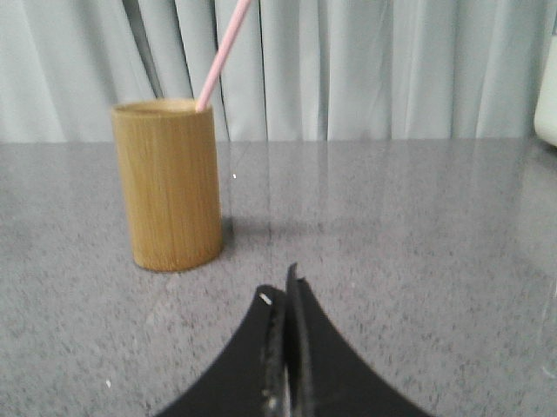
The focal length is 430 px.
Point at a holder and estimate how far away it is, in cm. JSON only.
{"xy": [168, 185], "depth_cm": 33.3}
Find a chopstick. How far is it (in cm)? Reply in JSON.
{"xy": [221, 52], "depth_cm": 32.2}
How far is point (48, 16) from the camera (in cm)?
71.9
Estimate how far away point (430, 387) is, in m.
0.236
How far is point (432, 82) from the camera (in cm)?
70.1
